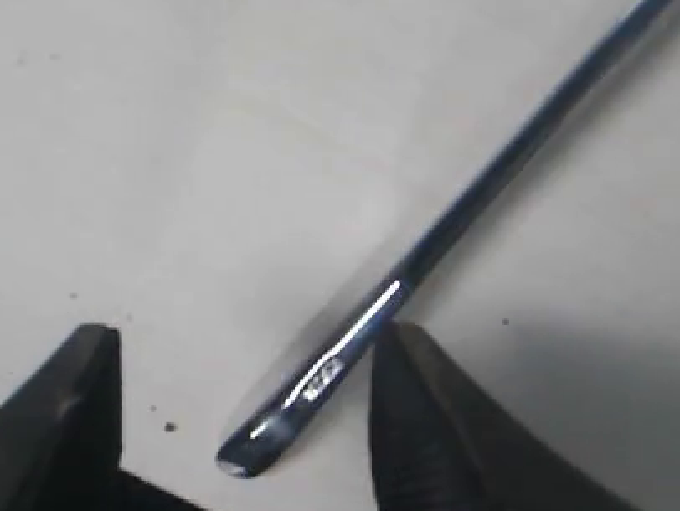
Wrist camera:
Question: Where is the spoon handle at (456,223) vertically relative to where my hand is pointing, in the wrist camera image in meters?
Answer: Up by 0.017 m.

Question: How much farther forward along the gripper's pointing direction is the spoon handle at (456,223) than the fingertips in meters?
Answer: 0.019 m.

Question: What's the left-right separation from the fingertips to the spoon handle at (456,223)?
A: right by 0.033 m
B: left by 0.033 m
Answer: A

